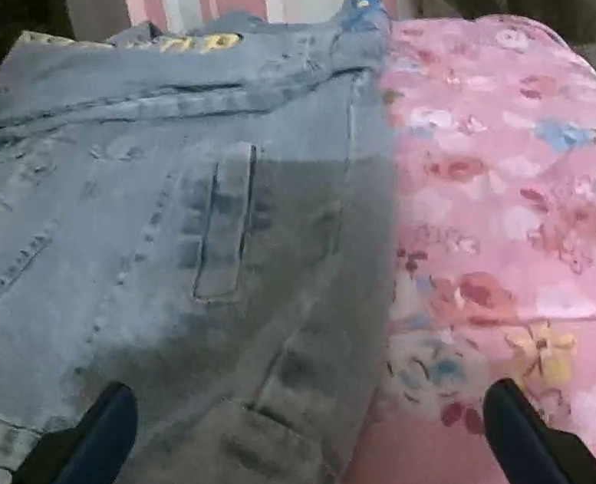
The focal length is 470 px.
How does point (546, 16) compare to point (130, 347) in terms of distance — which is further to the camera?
point (546, 16)

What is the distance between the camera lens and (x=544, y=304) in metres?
0.167

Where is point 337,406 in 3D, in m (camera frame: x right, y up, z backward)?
(0.012, -0.049, -0.133)

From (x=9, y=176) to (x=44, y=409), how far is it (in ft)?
0.737

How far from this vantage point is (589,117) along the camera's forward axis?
0.944 feet

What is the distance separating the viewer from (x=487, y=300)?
0.174 meters

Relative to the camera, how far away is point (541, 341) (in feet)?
0.509

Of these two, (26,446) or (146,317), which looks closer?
(26,446)

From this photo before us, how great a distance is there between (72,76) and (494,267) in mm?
396

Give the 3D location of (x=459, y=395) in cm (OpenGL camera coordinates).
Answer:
(5.4, -5.2, -14.6)

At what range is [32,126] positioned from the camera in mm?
369

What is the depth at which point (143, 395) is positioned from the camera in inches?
5.94

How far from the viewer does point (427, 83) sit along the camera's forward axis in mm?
350

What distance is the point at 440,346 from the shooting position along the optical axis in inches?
6.38

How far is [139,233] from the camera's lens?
0.226 m

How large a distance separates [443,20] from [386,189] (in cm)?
38.6

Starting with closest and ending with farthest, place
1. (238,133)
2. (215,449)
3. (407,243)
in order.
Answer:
(215,449) → (407,243) → (238,133)

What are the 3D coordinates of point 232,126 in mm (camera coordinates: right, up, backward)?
(-44, 78, -309)

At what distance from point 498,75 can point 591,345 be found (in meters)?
0.284

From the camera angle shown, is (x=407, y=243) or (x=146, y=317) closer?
(x=146, y=317)

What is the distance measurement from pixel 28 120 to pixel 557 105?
44.9cm

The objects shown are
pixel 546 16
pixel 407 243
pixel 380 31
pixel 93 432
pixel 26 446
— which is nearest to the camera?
pixel 93 432
